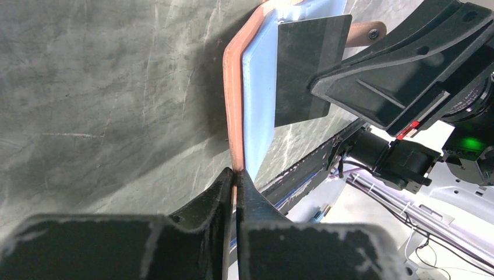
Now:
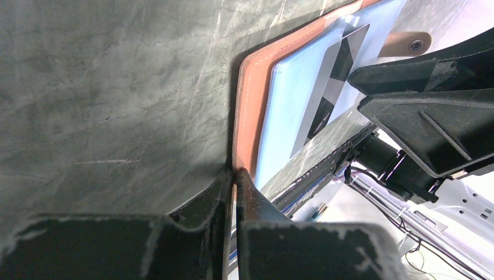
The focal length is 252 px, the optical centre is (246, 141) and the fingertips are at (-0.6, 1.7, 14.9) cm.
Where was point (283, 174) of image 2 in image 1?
[265, 165]
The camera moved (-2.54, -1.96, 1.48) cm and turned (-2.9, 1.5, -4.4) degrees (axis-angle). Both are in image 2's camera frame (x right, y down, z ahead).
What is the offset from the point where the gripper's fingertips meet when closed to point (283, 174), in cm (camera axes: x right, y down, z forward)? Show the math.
Match in image 1: (265, 165)
Lens distortion: small
With the camera's turn undone = (265, 165) rotated by (2.9, -1.5, 4.4) degrees = (257, 153)
Shift in x = 257 - 283 = -26 px
Pixels from centre = 257 - 246 = 11 px
Depth = (focal length * move right - pixels from centre * move ahead) / shift = (252 * (-2.54) - 11 * 1.48) / (-26) = (-640.08 - 16.28) / (-26) = -656.36 / (-26) = 25.2 cm
Right of the camera = (x - centre x) * depth / focal length = (283 - 246) * 25.2 / 252 = 3.7 cm
Down from the camera = (y - centre y) * depth / focal length = (174 - 141) * 25.2 / 252 = 3.3 cm
From the fingertips = (right, down, depth) - fingertips = (3.7, 3.3, 25.2) - (-0.6, 1.7, 14.9) = (4.3, 1.6, 10.3) cm
Between the fingers? no
